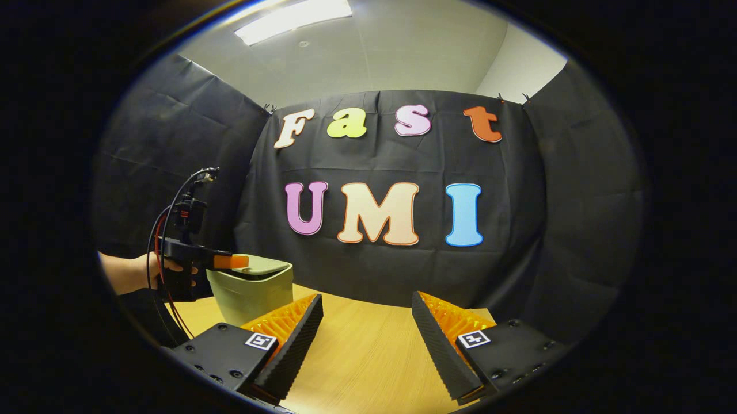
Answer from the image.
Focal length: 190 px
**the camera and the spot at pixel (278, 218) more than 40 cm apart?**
Yes.

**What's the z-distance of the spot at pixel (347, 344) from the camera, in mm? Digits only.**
424

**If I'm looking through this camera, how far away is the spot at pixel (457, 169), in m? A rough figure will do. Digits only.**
0.75

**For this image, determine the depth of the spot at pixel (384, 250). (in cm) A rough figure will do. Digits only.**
77

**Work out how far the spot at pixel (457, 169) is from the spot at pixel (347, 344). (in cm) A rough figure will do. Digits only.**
88

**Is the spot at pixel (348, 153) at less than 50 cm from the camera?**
No.

